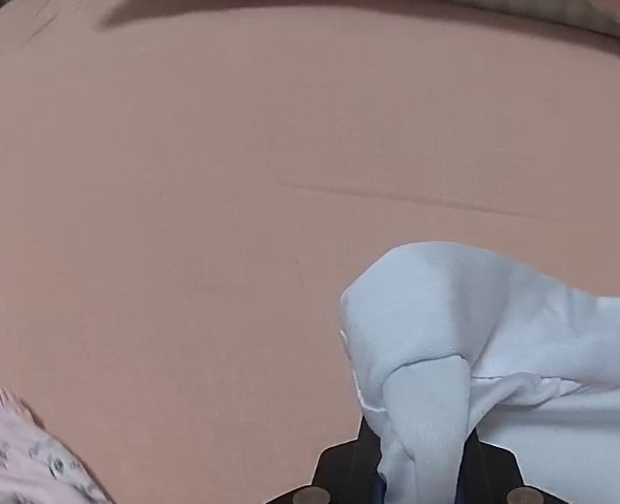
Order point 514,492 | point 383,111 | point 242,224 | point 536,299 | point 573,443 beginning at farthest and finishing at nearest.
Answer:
1. point 383,111
2. point 242,224
3. point 536,299
4. point 573,443
5. point 514,492

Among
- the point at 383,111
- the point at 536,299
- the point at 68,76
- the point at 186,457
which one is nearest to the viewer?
the point at 536,299

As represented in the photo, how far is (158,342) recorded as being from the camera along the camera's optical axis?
0.22 meters

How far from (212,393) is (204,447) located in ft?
0.08

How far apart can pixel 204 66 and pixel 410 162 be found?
0.23m

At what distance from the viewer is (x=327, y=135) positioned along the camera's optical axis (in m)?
0.31

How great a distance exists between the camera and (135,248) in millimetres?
259

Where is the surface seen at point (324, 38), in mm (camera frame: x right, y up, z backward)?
(6, 201, -413)

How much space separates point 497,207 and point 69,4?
0.78 m

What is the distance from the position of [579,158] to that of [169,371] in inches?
11.06

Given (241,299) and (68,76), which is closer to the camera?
(241,299)

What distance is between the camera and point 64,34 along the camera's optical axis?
53.8 centimetres

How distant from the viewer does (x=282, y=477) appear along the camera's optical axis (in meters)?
0.17

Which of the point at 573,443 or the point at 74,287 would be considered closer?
the point at 573,443

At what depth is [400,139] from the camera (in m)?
0.30

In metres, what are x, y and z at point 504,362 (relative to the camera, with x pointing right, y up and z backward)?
(0.058, -0.033, -0.130)

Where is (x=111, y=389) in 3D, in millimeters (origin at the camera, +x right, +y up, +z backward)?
(-97, -62, -203)

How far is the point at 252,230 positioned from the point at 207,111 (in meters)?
0.14

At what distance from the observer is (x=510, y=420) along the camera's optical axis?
0.12 metres

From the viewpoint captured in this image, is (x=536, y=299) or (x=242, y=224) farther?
(x=242, y=224)

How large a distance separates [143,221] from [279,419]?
5.95 inches

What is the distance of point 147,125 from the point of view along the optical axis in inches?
13.51

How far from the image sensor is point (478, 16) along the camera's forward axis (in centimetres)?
43.9
